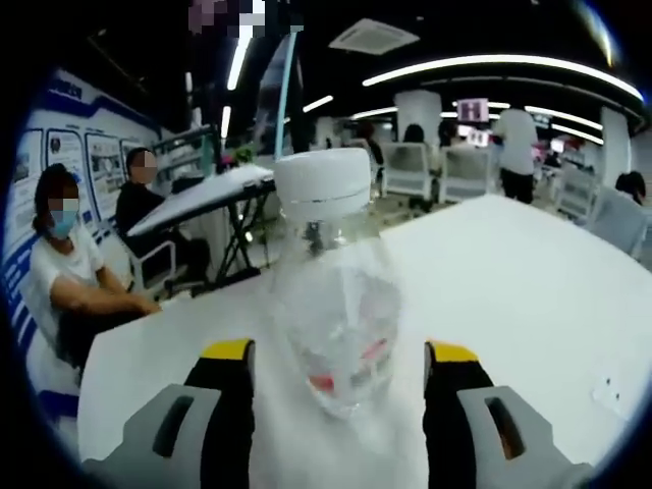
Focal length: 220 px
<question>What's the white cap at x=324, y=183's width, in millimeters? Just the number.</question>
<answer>21</answer>
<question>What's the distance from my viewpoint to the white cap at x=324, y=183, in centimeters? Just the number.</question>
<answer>6.3</answer>
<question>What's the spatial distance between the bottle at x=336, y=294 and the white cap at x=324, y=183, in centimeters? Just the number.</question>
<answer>3.8</answer>
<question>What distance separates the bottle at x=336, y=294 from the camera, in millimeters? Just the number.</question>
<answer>75</answer>
